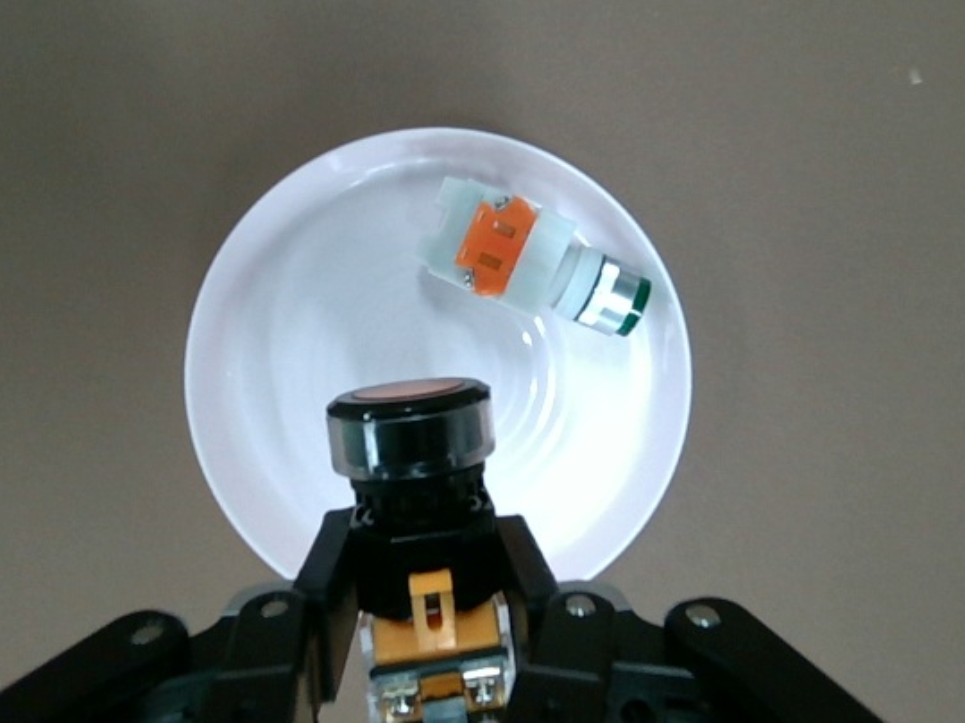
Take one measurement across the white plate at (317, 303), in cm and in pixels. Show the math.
Actual size ≈ 18.3 cm
Edge pixels: (187, 352), (688, 355)
Apparent size = √((688 − 187)² + (355 − 352)²) = 501 px
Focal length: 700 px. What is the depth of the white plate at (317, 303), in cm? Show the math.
Distance = focal length × actual size / apparent size = 700 × 18.3 / 501 = 25.6 cm
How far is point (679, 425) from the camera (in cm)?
25.5
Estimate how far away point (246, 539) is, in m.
0.254
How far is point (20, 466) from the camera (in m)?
0.270
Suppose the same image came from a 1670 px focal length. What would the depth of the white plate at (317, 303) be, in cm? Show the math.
Distance = focal length × actual size / apparent size = 1670 × 18.3 / 501 = 61.0 cm
